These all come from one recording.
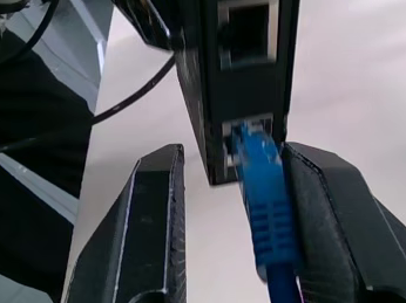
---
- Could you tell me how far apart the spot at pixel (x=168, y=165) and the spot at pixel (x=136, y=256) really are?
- 0.8 inches
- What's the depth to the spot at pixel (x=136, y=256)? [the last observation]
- 2.5 inches
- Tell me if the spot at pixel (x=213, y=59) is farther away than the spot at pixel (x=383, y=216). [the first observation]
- yes
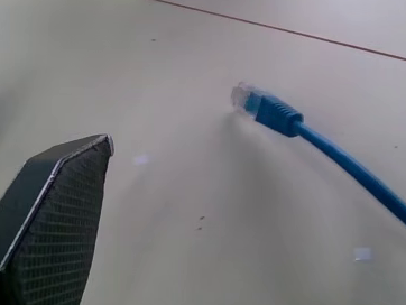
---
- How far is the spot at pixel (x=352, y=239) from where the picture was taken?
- 5.7 inches
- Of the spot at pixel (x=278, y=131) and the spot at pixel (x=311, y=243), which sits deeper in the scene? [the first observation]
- the spot at pixel (x=278, y=131)
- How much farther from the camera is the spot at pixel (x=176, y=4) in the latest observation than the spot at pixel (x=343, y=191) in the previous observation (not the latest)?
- 6.9 inches
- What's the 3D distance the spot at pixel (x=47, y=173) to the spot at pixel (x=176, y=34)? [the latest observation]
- 6.8 inches
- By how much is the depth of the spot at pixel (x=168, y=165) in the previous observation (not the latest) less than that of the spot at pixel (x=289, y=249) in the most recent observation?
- 2.7 inches
